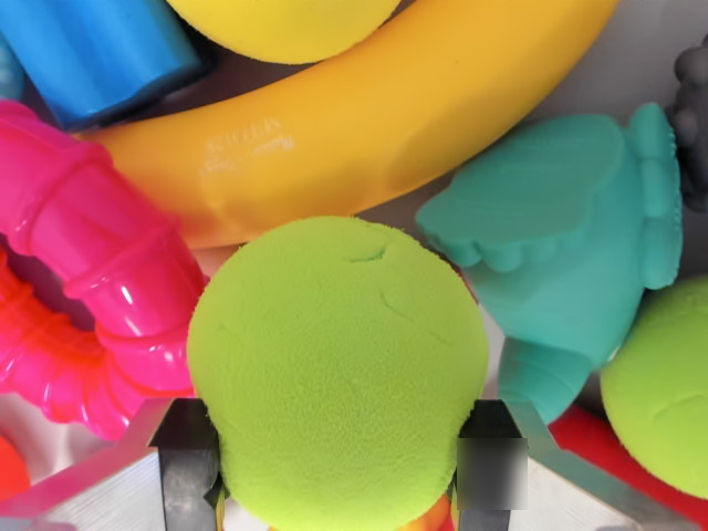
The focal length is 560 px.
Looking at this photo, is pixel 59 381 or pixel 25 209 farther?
pixel 59 381

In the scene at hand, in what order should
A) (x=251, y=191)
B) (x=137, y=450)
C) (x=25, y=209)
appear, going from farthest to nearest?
1. (x=251, y=191)
2. (x=25, y=209)
3. (x=137, y=450)

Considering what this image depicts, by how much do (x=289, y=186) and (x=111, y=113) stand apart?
0.047 m

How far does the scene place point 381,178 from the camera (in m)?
0.131

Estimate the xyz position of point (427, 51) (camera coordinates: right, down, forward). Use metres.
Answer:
(0.014, -0.047, 0.122)

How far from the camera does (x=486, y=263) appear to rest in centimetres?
12.2

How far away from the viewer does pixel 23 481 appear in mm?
184

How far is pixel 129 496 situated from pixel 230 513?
0.126m

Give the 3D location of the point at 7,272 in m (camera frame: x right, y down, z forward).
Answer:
(-0.099, 0.002, 0.157)

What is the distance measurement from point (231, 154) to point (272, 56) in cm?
2.3

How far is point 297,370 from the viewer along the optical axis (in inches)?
3.48

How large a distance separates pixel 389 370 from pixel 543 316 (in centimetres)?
5.6

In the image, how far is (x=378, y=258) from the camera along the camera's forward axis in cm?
9.7

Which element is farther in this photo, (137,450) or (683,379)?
(683,379)

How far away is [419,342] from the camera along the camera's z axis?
9.2cm

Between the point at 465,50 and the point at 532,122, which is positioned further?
the point at 532,122

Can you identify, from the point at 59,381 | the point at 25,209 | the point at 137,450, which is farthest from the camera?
the point at 59,381

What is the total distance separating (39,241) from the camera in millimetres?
110

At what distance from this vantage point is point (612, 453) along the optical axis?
0.168m

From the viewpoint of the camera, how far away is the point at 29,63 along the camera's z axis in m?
0.124

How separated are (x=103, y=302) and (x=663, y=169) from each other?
122mm

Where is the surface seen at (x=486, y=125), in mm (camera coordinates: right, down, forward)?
(29, -33, 131)

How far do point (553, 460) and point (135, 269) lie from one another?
8.5 centimetres
